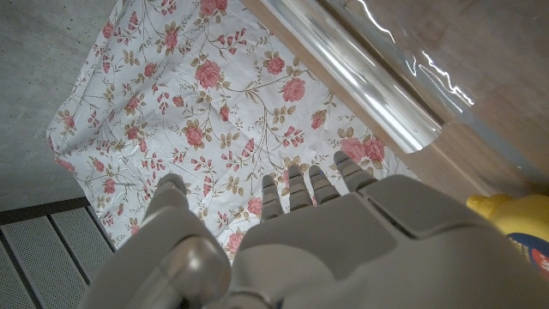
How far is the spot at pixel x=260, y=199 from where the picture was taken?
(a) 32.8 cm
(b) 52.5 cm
(b) 52.5 cm

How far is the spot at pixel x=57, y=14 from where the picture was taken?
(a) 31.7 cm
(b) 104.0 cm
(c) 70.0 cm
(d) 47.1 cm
(c) 70.0 cm

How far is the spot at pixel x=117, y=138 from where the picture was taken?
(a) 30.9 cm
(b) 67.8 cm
(b) 67.8 cm

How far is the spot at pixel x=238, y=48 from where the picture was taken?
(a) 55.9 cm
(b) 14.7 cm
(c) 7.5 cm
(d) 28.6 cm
(a) 55.9 cm

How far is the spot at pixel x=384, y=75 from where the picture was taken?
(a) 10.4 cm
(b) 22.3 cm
(b) 22.3 cm

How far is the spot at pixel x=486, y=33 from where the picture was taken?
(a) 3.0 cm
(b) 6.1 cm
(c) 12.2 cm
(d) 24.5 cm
(c) 12.2 cm

